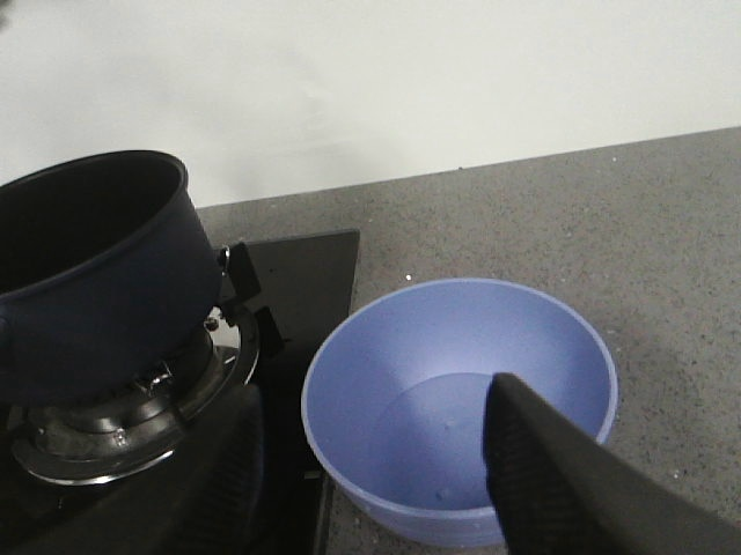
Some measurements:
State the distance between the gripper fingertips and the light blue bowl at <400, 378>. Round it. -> 9 in
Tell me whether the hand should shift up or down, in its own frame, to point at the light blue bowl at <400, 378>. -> down
